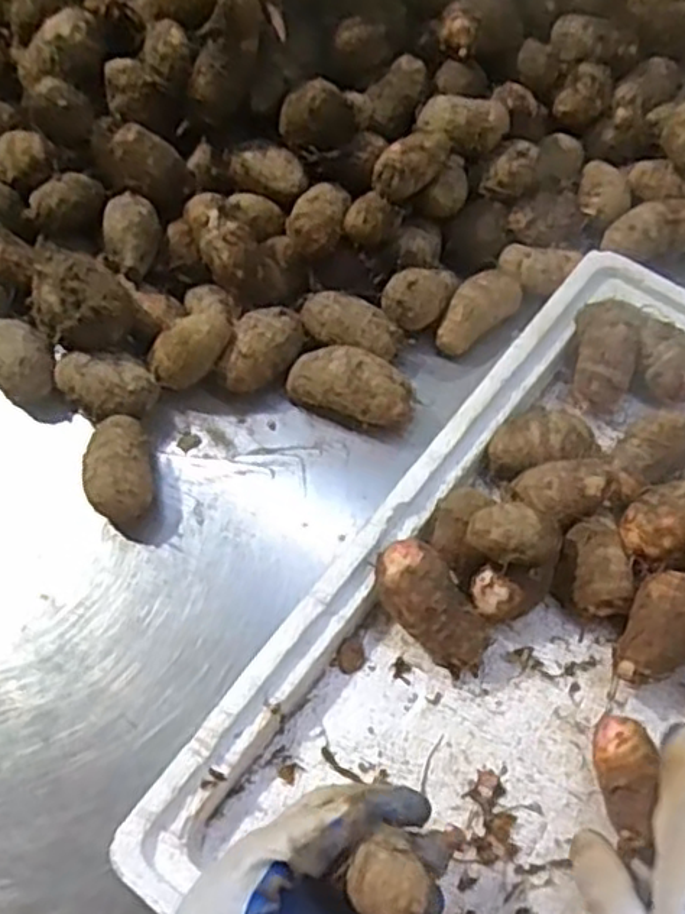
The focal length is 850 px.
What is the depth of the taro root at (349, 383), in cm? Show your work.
Endpoints: (293, 364), (414, 411)
Real span ≈ 8.4 cm
Span in the image = √((414 − 293)² + (411 − 364)²) = 130 px
Depth = focal length × real span / span in the image = 850 × 8.4 / 130 = 54.9 cm
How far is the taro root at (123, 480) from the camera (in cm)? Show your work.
Endpoints: (114, 415), (124, 532)
Real span ≈ 7.4 cm
Span in the image = √((124 − 114)² + (532 − 415)²) = 117 px
Depth = focal length × real span / span in the image = 850 × 7.4 / 117 = 53.8 cm
